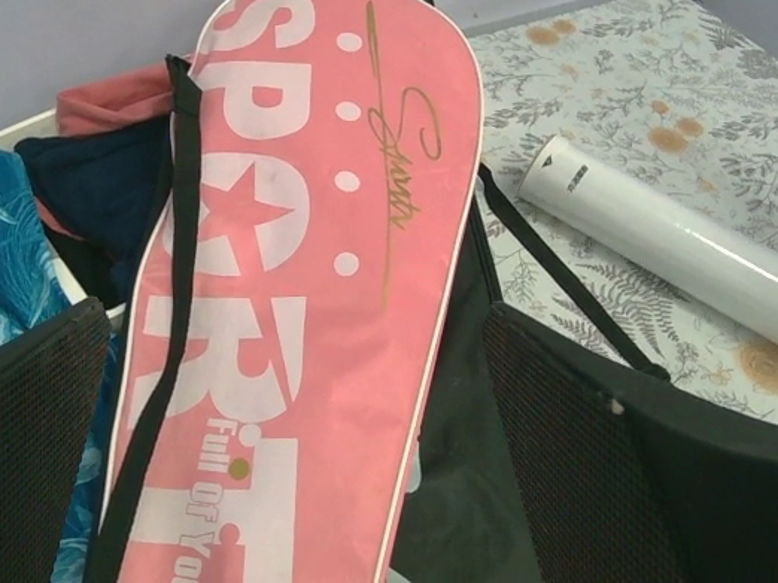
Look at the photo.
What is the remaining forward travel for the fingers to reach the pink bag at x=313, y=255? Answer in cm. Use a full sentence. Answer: In the gripper's forward direction, the gap from the tips to the pink bag measures 17.2 centimeters.
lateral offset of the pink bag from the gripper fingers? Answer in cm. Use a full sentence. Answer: The horizontal offset in the image from the tool tip to the pink bag is 0.6 centimeters right.
